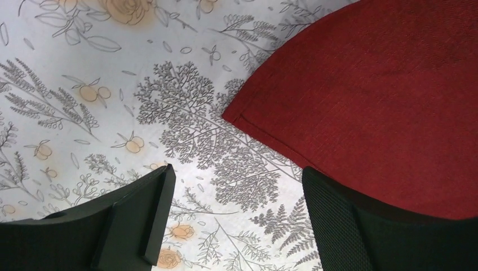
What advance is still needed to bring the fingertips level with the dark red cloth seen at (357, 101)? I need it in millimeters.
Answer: around 55 mm
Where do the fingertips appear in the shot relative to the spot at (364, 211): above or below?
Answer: above
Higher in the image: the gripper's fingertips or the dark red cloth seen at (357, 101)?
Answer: the dark red cloth seen at (357, 101)
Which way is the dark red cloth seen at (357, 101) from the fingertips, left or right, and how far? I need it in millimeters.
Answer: right: 90 mm
